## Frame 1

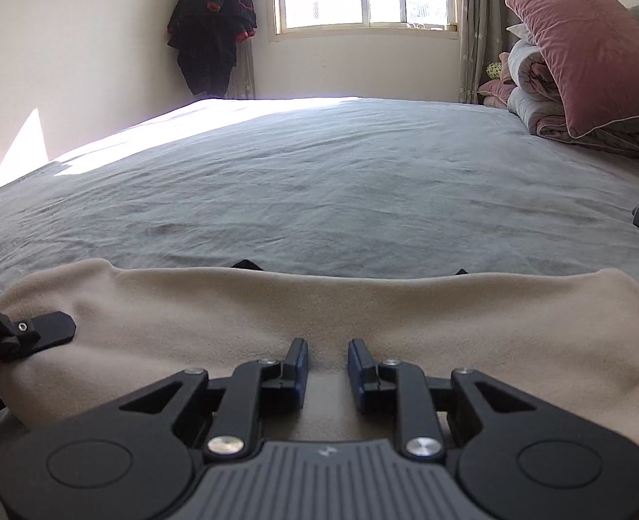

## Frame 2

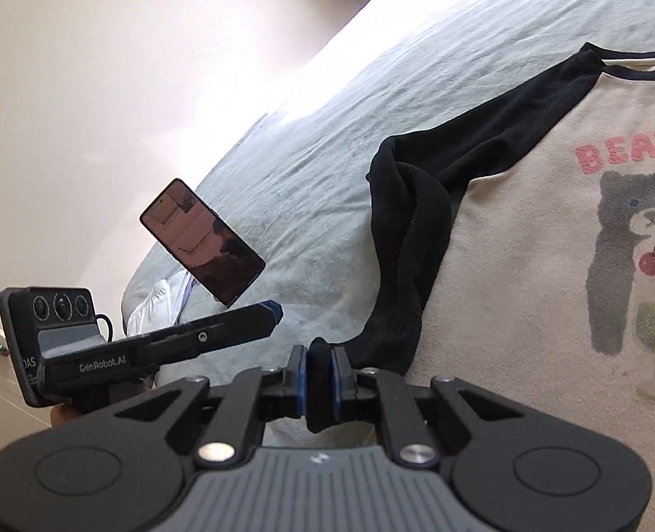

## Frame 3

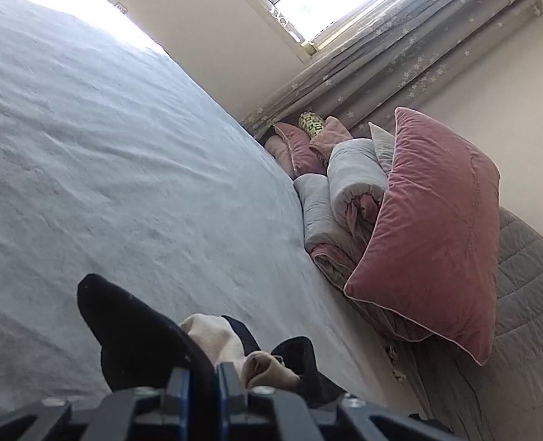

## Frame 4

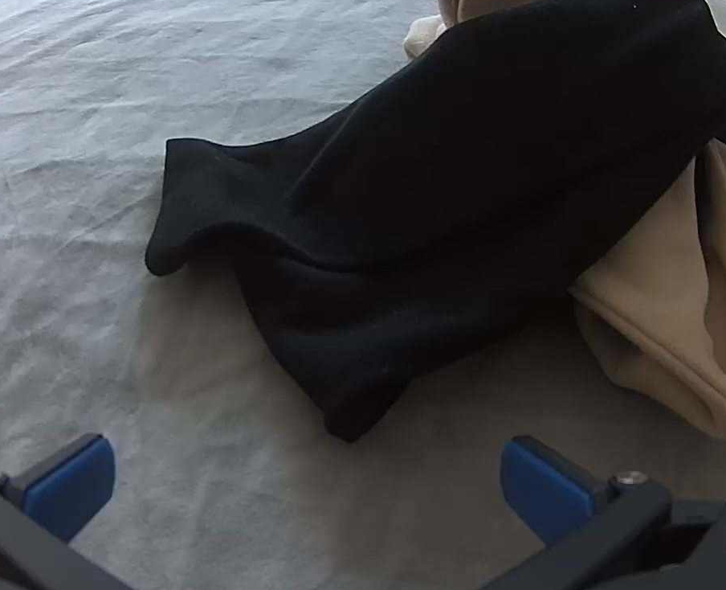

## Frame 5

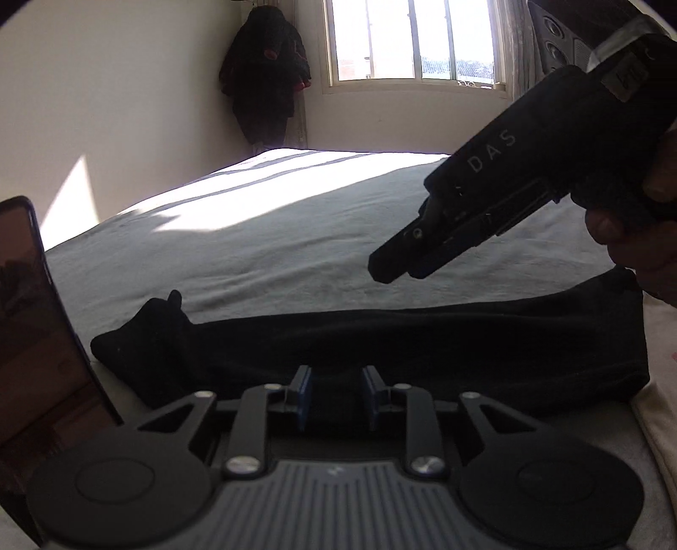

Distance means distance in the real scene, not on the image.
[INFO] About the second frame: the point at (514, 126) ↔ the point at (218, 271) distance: 14.4 inches
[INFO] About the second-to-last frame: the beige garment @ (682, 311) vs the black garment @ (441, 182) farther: the black garment
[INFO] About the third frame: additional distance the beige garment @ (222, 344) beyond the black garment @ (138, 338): 7.0 inches
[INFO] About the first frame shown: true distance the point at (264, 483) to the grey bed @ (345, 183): 14.7 inches
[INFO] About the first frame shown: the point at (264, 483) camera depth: 1.9 inches
